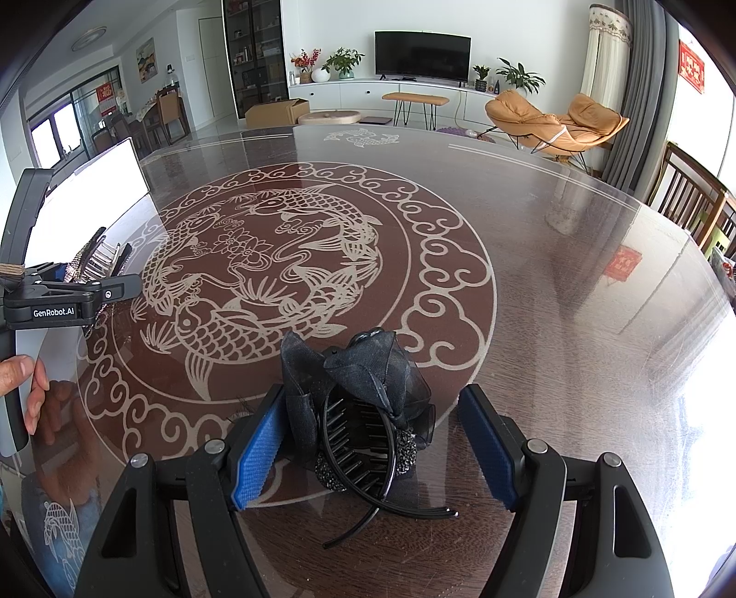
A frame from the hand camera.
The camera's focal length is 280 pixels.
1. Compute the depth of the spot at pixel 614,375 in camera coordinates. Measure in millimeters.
126 millimeters
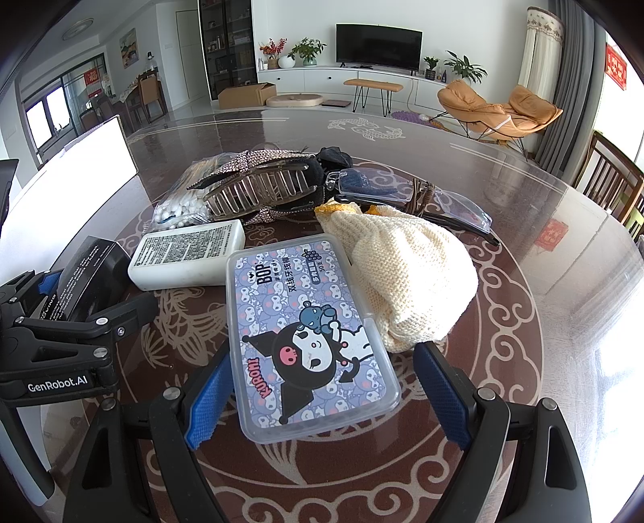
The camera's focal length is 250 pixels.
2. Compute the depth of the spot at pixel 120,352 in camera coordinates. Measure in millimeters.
110 millimeters
